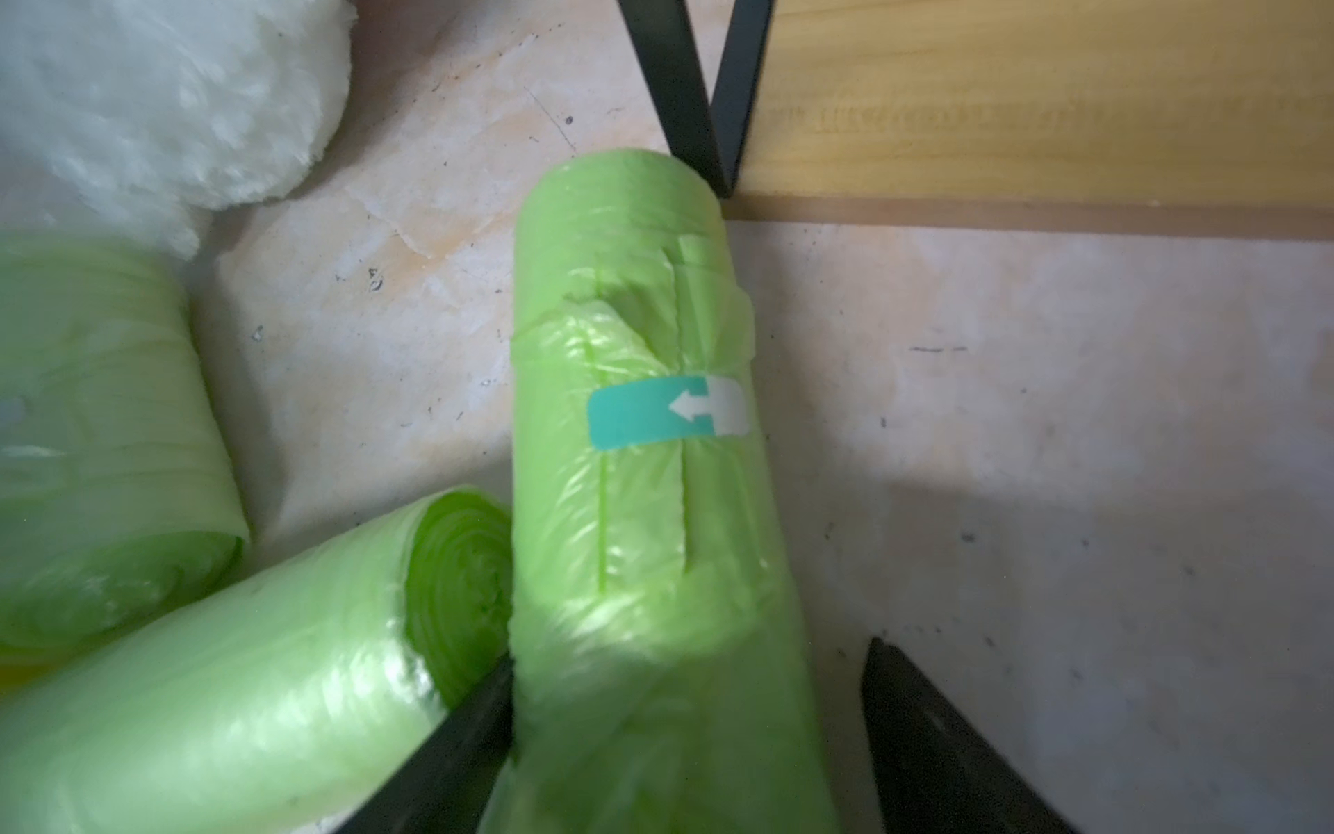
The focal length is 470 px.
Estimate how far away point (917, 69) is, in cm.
12.7
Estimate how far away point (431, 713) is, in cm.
8.0
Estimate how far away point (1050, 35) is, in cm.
11.9
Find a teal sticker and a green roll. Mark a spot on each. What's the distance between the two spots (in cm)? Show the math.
Teal sticker: pixel (660, 409), depth ≈ 7.9 cm
Green roll: pixel (243, 716), depth ≈ 9.0 cm
Difference in the image plane ≈ 9.9 cm
Depth difference = 9.0 - 7.9 = 1.1 cm
Total distance = √(difference in the image plane² + depth difference²) = √(9.9² + 1.1²) = 10.0 cm
